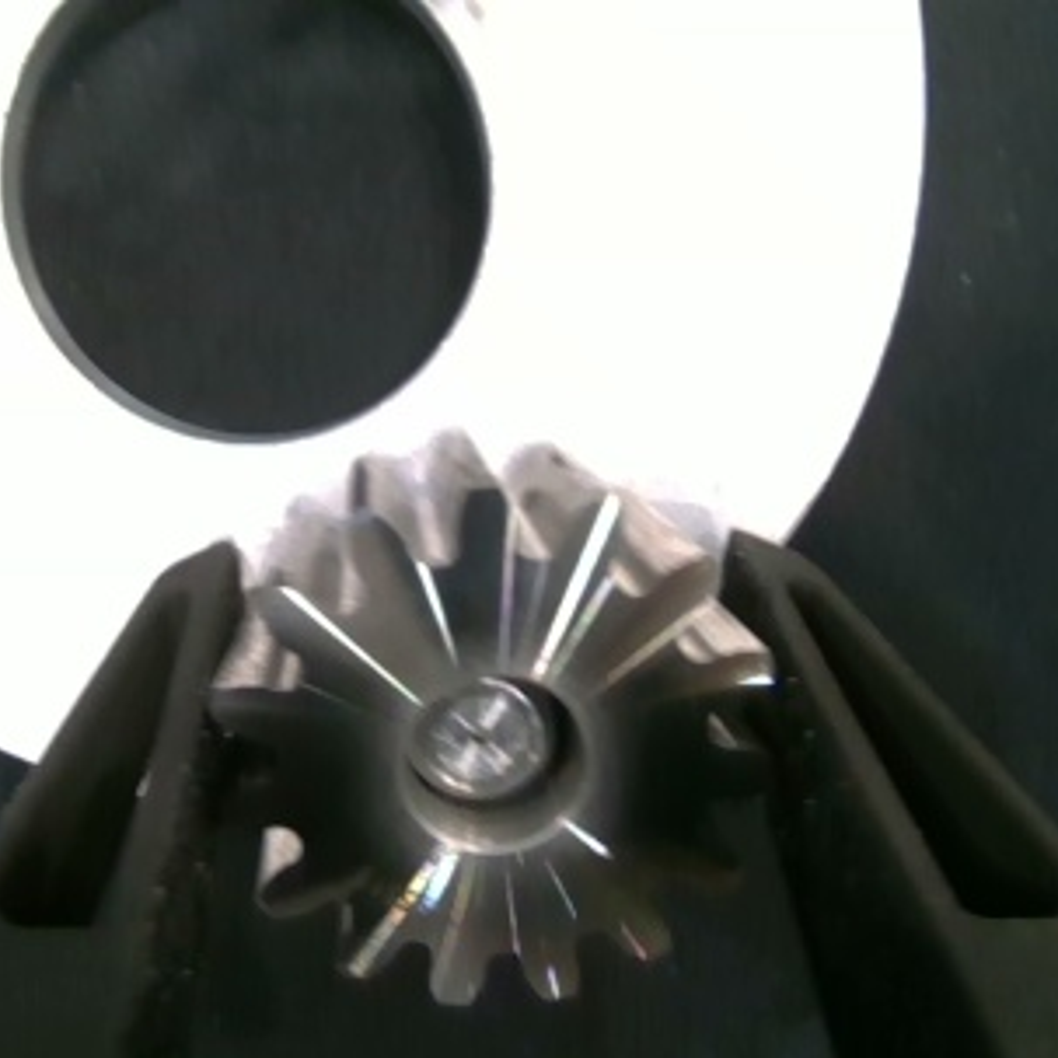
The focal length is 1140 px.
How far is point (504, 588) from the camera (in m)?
0.10
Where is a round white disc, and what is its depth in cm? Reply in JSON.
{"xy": [707, 211], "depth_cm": 11.4}
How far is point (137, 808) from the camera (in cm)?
8.6
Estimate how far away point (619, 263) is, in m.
0.12
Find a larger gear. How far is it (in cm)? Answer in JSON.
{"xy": [497, 748], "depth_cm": 10.1}
